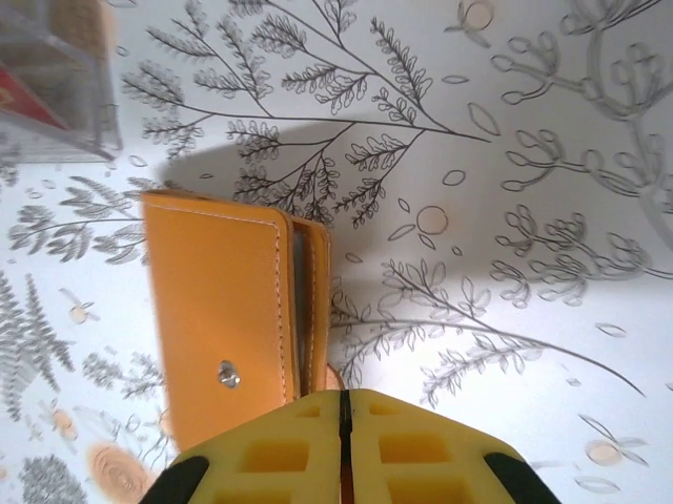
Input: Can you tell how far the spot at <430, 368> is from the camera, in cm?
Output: About 13.6 centimeters from the camera.
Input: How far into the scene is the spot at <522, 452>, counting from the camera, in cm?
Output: Looks like 13.4 centimeters.
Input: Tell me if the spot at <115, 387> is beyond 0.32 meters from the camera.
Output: No
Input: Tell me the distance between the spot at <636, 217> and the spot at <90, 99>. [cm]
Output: roughly 17.4 centimeters
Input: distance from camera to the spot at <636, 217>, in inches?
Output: Roughly 4.2 inches.
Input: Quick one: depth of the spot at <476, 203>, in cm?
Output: About 11.7 centimeters from the camera.
